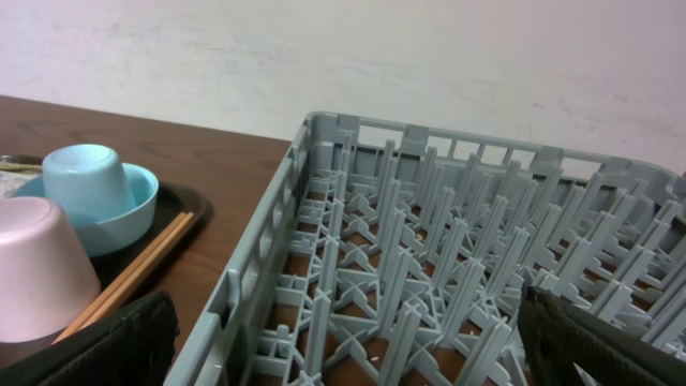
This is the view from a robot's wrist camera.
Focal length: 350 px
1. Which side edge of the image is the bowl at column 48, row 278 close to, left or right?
left
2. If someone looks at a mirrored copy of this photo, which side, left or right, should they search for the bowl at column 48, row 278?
right
